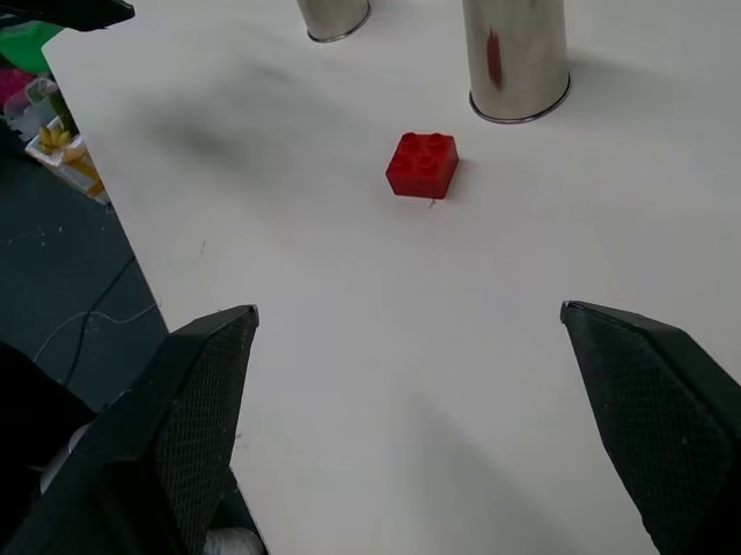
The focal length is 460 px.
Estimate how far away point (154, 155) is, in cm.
37.7
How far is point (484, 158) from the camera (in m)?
0.26
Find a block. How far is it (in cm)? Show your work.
Position in the image: (423, 164)
Endpoints: (390, 161), (455, 168)
Size in pixels = √((455 − 390)² + (168 − 161)²) = 65 px
Actual size ≈ 3.7 cm
Depth = focal length × actual size / size in pixels = 460 × 3.7 / 65 = 26.2 cm
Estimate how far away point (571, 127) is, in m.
0.26
